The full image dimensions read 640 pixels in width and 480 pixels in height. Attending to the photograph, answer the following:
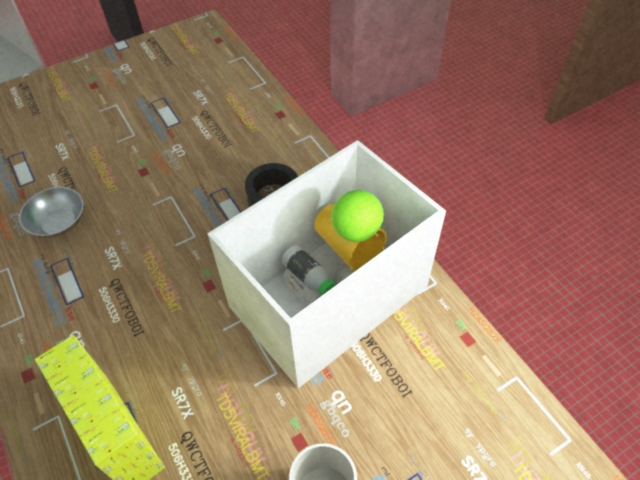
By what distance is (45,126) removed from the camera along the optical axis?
1.337 metres

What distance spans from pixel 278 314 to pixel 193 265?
1.183ft

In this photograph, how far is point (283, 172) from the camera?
3.871 feet

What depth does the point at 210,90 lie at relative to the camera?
1399 mm

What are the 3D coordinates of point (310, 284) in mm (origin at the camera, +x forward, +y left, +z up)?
(977, 16, -74)

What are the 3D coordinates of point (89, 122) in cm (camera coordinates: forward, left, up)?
(134.2, 52.9, 27.0)

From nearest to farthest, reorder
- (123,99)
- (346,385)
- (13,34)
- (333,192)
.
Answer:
(346,385), (333,192), (123,99), (13,34)

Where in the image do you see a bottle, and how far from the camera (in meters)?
[307, 270], 0.981 meters

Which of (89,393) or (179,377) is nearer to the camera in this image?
(89,393)

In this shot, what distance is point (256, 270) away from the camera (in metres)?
1.020

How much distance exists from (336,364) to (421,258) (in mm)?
227

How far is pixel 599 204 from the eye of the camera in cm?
221.8

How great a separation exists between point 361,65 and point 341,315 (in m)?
1.673

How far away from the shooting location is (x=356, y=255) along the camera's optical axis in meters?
1.021

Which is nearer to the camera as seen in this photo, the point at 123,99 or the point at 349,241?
the point at 349,241

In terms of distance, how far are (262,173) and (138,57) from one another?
560 millimetres

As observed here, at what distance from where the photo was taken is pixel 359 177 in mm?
1031

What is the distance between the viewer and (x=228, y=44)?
1504mm

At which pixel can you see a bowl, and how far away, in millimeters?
[51, 212], 1182 millimeters
